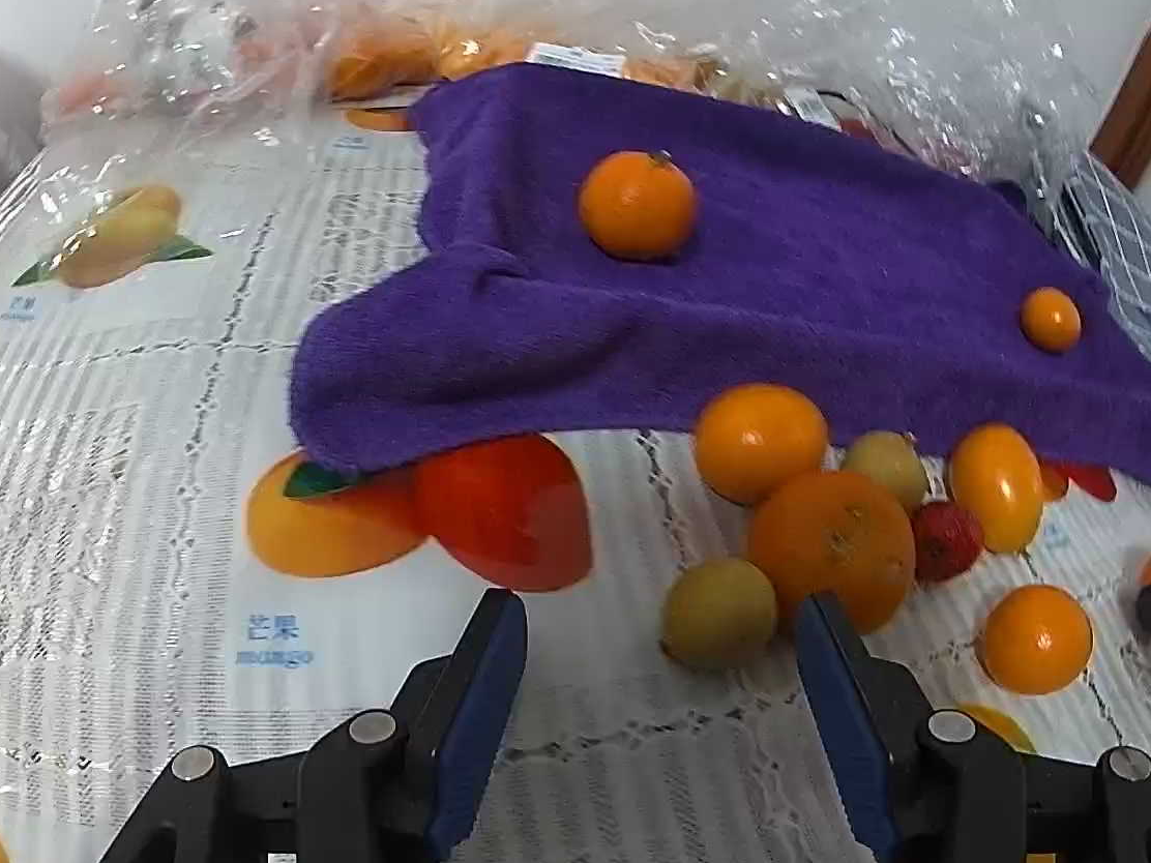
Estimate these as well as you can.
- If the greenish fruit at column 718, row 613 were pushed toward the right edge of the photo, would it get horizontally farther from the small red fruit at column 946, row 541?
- no
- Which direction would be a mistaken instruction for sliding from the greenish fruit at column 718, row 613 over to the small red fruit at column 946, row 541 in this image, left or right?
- left
